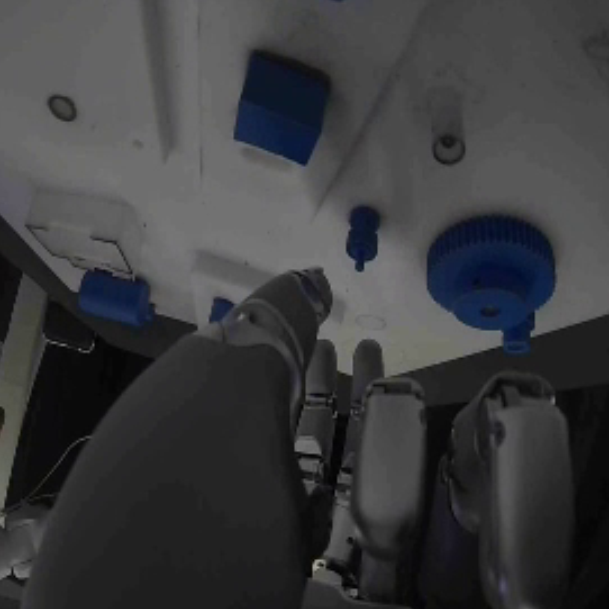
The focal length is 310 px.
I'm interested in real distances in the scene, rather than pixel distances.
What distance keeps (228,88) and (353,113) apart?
3.6 centimetres

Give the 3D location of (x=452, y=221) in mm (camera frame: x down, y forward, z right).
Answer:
(-27, 112, 56)

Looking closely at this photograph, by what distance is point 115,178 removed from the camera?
0.415 feet

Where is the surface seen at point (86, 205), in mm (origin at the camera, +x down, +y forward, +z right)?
(-50, 139, -115)

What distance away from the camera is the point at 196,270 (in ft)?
0.57

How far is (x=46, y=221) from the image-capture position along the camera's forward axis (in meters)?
0.13

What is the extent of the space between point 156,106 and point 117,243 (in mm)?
81

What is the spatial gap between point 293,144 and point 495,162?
0.209ft

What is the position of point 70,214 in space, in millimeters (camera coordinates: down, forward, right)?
(-47, 136, -124)

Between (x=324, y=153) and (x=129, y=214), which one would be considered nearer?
(x=324, y=153)

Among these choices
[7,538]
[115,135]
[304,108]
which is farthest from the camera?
[7,538]

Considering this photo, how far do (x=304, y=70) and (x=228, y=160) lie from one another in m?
0.04

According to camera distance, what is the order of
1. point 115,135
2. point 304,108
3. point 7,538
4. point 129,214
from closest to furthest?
1. point 304,108
2. point 115,135
3. point 129,214
4. point 7,538

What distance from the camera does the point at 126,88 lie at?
0.265 feet

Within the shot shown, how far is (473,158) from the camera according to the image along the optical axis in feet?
0.29

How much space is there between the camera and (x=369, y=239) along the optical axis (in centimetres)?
11.7

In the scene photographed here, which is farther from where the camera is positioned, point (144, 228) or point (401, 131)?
point (144, 228)

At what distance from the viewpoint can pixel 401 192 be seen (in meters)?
0.11

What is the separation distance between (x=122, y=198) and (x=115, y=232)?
0.049 feet

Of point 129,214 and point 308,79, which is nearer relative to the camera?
point 308,79

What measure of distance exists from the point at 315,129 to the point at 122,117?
2.73 inches

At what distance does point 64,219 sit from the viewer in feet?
0.44

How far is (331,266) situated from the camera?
15.6 centimetres
